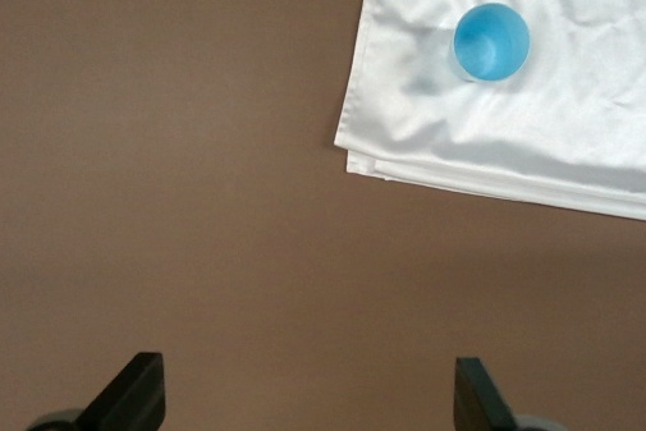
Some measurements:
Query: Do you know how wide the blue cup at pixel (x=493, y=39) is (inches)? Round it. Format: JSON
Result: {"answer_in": 3}
